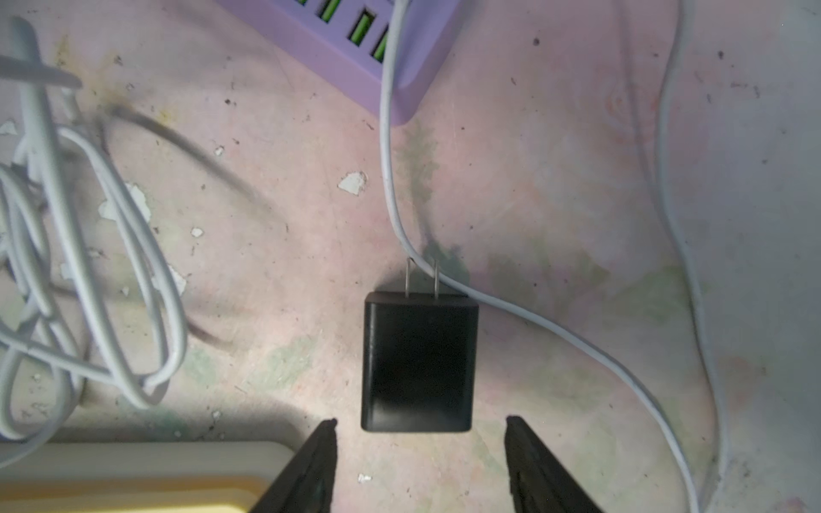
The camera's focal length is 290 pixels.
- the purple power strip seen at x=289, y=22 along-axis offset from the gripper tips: 3 inches.
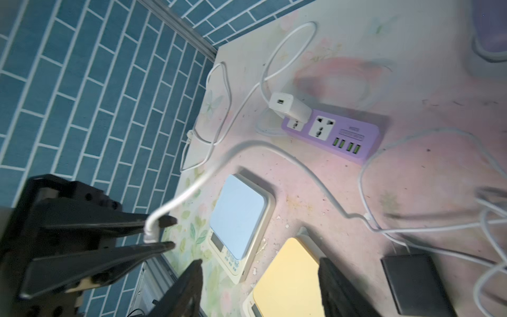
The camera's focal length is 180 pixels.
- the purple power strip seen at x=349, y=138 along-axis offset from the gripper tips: 7 inches.
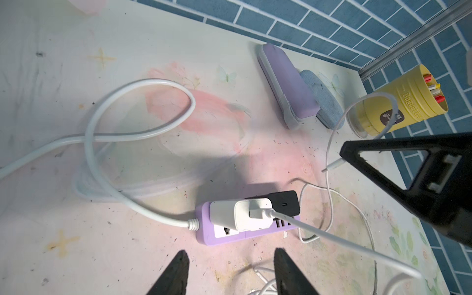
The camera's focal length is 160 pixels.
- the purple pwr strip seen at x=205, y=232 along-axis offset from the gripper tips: 3 inches.
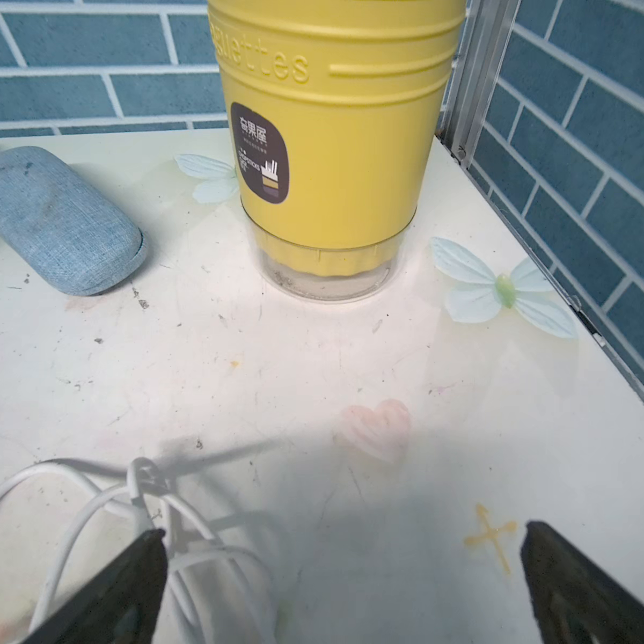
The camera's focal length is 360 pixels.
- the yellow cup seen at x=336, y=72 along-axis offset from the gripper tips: 4 inches.
